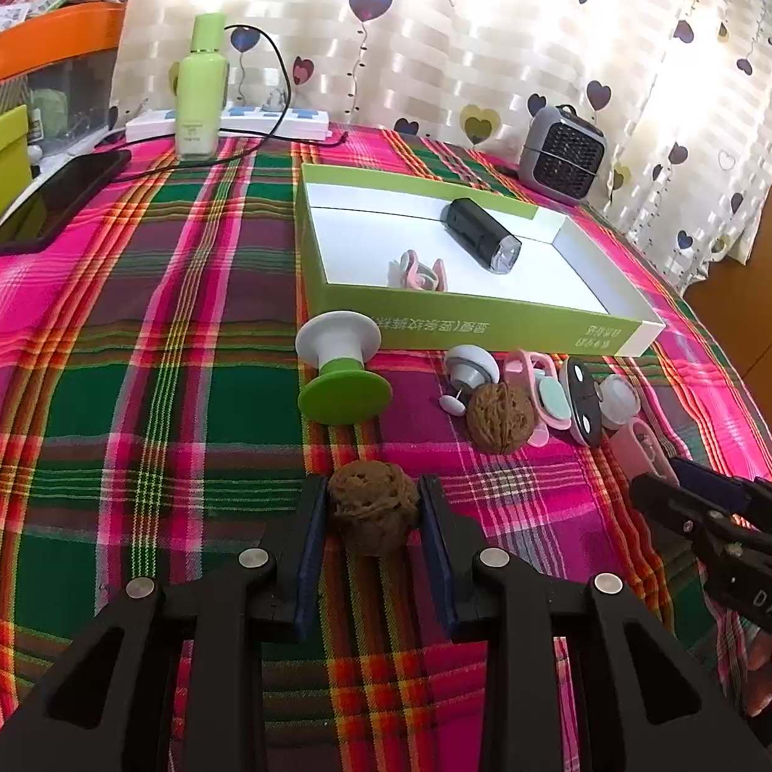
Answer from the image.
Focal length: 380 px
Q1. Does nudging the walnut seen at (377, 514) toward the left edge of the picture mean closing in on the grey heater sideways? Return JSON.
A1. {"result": "no"}

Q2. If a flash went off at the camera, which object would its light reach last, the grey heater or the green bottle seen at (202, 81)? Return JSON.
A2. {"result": "the grey heater"}

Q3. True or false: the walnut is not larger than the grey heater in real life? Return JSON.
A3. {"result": "true"}

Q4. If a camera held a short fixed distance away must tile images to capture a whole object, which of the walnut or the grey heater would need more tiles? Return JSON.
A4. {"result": "the grey heater"}

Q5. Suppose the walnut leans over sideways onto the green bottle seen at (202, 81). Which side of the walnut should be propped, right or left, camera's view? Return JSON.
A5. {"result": "left"}

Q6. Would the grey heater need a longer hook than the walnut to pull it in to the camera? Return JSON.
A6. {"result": "yes"}

